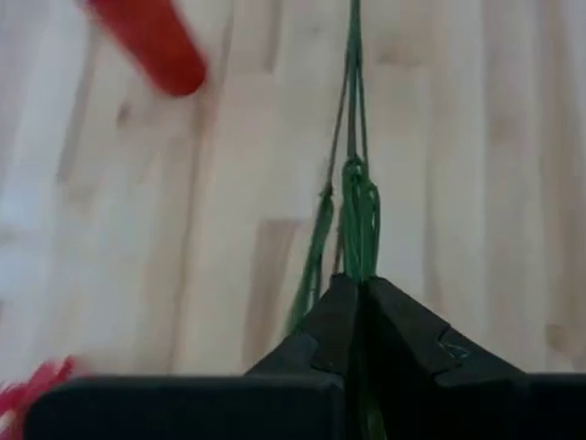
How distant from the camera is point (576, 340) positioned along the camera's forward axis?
0.878ft

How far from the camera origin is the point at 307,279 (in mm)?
303

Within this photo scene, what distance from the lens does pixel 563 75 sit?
0.311m

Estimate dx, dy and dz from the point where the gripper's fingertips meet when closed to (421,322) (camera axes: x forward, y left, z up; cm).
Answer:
(-3.4, -0.6, 0.0)

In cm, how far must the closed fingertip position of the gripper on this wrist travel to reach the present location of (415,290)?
20.0

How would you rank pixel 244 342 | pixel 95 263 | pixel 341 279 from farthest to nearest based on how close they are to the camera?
pixel 95 263 → pixel 244 342 → pixel 341 279

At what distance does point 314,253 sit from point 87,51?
278 millimetres

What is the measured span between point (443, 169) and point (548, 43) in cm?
14.7

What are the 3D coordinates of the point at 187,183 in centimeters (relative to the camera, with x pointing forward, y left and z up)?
(33.3, 8.6, 2.9)

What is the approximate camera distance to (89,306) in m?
0.321

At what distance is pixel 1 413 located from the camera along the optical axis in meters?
0.311

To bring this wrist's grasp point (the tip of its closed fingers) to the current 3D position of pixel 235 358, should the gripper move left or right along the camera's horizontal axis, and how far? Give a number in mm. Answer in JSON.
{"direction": "left", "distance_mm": 62}

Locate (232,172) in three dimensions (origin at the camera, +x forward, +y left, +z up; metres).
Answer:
(0.330, 0.049, 0.038)

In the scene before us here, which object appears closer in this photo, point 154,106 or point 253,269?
point 253,269

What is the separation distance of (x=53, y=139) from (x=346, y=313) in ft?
1.193

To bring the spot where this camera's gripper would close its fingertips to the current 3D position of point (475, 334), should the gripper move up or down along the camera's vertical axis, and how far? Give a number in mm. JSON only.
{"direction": "down", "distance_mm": 64}

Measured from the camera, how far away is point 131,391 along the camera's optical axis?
36 millimetres

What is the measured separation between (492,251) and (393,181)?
0.093m

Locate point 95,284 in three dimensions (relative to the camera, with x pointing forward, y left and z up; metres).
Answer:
(0.324, 0.155, -0.051)

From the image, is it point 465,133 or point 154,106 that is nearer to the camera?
point 465,133

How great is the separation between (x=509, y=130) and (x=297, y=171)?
0.176 m

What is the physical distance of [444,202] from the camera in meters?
0.302

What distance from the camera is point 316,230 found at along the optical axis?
1.019ft

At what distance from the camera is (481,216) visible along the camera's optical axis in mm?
296

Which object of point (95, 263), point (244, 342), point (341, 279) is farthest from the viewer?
point (95, 263)

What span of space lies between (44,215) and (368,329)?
336 millimetres
